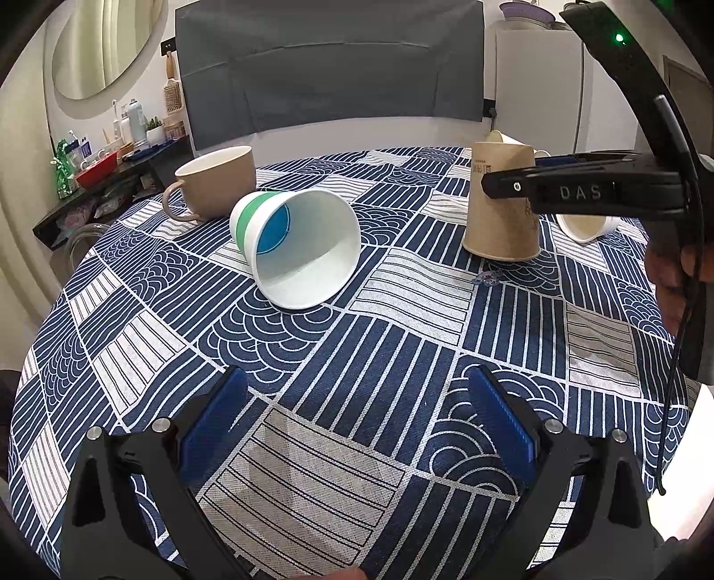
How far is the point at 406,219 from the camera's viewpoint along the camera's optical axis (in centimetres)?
26.3

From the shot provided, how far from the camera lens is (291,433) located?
118mm

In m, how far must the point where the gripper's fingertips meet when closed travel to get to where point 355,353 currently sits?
0.022

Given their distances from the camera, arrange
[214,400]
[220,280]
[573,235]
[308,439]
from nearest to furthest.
1. [214,400]
2. [308,439]
3. [220,280]
4. [573,235]

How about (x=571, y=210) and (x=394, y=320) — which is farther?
(x=394, y=320)

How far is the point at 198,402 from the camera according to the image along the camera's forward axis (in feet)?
0.257

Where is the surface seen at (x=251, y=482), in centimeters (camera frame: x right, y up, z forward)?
(-4.9, -8.8, 9.8)

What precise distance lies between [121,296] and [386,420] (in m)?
0.258

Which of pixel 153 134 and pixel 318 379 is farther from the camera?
pixel 153 134

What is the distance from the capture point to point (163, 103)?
2.021 ft

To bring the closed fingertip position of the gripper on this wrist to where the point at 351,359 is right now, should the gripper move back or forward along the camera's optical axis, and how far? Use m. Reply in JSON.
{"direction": "forward", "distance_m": 0.019}

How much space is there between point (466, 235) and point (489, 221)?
0.031 m

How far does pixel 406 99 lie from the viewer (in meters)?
0.843

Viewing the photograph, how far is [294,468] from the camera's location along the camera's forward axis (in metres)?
0.105

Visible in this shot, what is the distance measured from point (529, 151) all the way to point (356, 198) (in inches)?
7.78

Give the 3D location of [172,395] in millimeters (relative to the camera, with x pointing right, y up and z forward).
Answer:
(-109, -62, 128)

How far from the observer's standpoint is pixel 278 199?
0.146 m

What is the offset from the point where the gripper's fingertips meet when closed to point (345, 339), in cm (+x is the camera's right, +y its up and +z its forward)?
(-0.6, 0.7, 3.0)

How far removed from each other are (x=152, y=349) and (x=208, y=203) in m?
0.181

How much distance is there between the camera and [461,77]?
80.8 cm

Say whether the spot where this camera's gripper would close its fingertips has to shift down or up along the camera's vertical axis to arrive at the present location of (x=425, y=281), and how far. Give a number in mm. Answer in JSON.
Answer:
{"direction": "up", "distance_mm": 42}

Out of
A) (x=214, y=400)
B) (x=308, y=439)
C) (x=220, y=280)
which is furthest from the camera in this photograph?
(x=220, y=280)

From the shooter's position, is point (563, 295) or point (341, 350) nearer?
point (341, 350)

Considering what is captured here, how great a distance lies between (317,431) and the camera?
0.119m

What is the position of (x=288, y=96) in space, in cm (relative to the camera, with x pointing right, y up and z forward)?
(-23.5, 66.8, 75.0)

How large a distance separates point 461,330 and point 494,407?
0.263ft

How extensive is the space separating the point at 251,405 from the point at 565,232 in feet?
1.131
